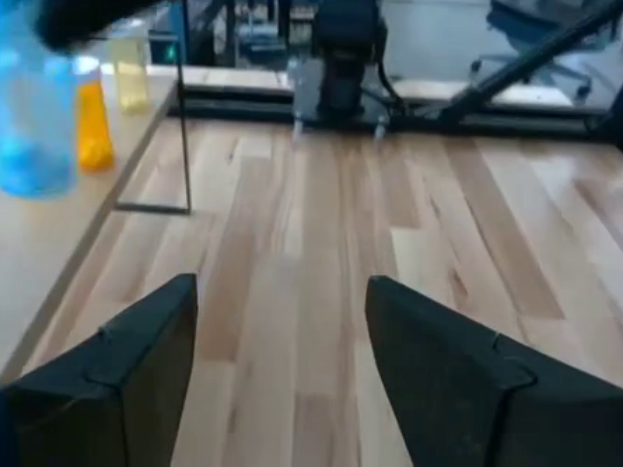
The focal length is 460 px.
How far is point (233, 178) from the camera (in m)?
0.524
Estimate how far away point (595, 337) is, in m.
0.356
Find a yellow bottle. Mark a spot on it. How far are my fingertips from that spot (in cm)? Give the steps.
Where the fingertips would meet: at (291, 298), depth: about 11.0 cm
Yellow bottle: at (95, 143), depth: about 26.7 cm
Forward = object depth - fingertip depth = 26.7 - 11.0 = 15.7 cm
Right of the fingertips: about -10.1 cm
Down from the fingertips: about -6.3 cm
Straight-line distance = sqrt(forward^2 + right^2 + down^2) = sqrt(15.7^2 + (-10.1)^2 + (-6.3)^2) = 19.7 cm
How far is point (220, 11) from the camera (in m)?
2.458
